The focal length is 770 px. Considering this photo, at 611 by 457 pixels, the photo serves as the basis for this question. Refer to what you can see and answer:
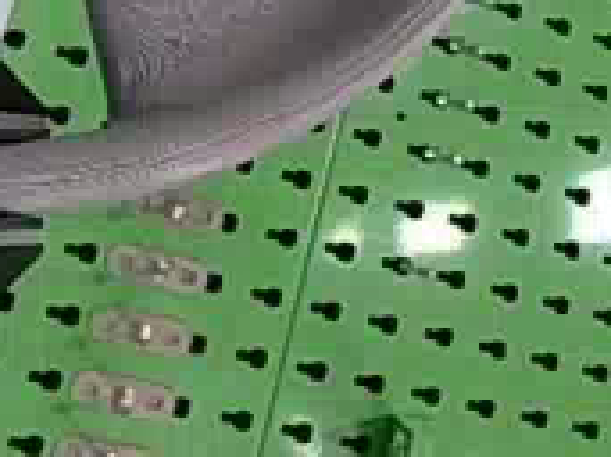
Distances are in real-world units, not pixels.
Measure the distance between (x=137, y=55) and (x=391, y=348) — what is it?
1.678ft

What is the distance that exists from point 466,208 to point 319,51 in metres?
0.52

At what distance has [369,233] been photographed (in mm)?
647

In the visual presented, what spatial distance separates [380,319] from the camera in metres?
0.67

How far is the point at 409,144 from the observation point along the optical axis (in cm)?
65.5

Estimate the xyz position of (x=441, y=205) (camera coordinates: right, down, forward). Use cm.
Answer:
(11.7, -2.0, 65.7)

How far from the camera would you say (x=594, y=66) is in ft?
2.25

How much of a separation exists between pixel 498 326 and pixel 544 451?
0.373ft

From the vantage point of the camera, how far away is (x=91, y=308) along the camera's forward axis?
613 mm

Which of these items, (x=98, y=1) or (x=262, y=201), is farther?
(x=262, y=201)

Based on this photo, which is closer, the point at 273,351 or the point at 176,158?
the point at 176,158

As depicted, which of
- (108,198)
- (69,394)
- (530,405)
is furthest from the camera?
(530,405)

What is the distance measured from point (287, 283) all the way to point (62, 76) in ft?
0.80

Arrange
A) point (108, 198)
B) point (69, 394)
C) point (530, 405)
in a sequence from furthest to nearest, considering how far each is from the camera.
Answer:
point (530, 405), point (69, 394), point (108, 198)

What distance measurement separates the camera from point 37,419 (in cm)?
60.3

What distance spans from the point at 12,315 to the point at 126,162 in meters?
0.50

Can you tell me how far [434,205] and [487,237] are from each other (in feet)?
0.18

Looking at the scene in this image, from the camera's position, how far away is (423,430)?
586 millimetres

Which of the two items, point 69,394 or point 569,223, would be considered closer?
point 69,394

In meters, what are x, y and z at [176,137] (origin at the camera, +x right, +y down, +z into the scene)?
(-0.024, -0.018, 0.149)

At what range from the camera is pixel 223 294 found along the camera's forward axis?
627 mm

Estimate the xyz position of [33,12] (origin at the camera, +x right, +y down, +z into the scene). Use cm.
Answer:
(-21.5, -17.3, 61.7)

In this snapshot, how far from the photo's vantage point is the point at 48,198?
0.466 ft
